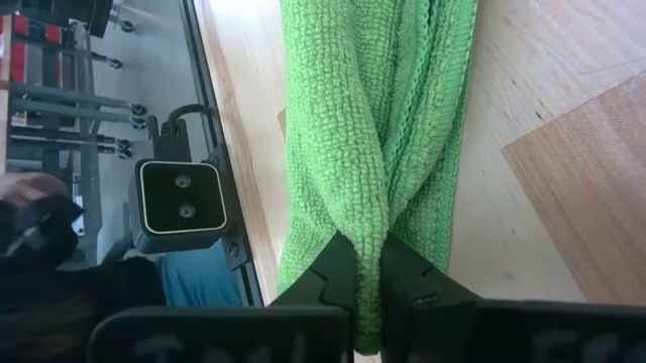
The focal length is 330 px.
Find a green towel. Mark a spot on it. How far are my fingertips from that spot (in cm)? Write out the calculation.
Where the fingertips would meet: pixel (355, 237), depth ≈ 10.9 cm
Green towel: pixel (380, 50), depth ≈ 11.7 cm
Ahead = object depth - fingertip depth = 11.7 - 10.9 = 0.8 cm
Right of the fingertips ≈ 1.0 cm
Down from the fingertips ≈ -6.6 cm
Straight-line distance = √(ahead² + right² + down²) = √(0.8² + 1.0² + (-6.6)²) = 6.7 cm
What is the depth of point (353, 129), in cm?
10.6
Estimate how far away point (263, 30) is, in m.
0.223
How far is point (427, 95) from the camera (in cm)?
11.0
